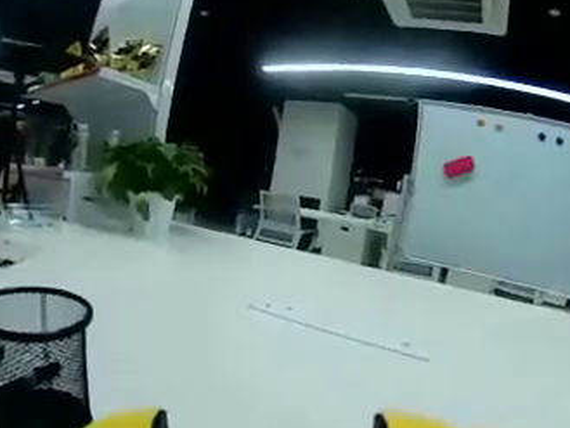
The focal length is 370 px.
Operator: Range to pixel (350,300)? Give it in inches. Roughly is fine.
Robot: Estimated at 28 inches.
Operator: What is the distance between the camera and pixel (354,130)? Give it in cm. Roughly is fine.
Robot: Close to 614 centimeters.
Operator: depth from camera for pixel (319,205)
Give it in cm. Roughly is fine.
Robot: Its depth is about 580 centimeters.
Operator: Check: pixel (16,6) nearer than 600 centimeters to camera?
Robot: yes
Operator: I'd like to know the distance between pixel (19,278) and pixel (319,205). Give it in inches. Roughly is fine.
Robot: Straight line: 213 inches.
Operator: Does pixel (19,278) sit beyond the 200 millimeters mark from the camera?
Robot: yes
